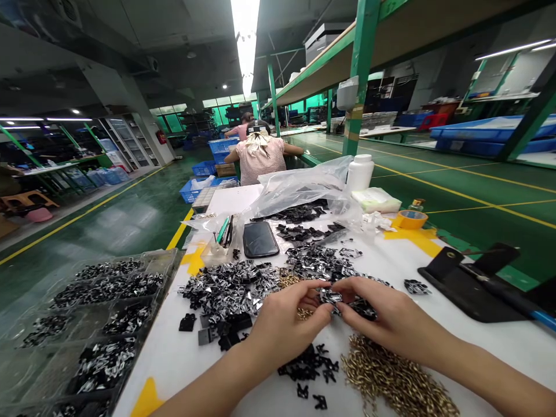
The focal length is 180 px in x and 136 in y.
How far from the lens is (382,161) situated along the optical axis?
113.4 centimetres

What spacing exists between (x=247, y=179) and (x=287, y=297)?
1212 mm

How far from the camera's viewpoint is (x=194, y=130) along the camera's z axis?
6.75 metres

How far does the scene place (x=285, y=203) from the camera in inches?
18.20

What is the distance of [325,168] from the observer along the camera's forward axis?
719 millimetres

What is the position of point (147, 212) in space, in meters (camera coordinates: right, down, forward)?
(-1.765, 0.077, 2.231)

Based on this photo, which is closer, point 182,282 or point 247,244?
point 182,282

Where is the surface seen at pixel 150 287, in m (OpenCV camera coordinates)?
(-0.364, 0.301, 0.475)

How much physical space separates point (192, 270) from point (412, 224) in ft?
1.82

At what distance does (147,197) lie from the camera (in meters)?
2.68

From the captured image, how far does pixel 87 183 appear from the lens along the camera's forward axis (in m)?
3.52

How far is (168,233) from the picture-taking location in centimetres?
166.1

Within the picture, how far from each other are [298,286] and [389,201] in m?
0.47

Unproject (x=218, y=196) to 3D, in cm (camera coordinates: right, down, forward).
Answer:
(-28.0, -7.5, 82.4)

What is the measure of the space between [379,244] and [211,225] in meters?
0.47

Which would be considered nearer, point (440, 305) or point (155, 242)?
point (440, 305)

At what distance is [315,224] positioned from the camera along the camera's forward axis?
0.56m

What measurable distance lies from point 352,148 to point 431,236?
484mm

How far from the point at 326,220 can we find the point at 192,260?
0.40 meters

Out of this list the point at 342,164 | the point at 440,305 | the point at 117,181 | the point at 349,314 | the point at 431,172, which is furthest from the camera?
the point at 117,181

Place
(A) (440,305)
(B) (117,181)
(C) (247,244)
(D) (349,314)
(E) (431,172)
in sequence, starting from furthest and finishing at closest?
(B) (117,181) > (E) (431,172) > (C) (247,244) > (A) (440,305) > (D) (349,314)

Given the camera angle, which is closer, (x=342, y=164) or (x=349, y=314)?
(x=349, y=314)

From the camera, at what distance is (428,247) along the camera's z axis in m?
0.46
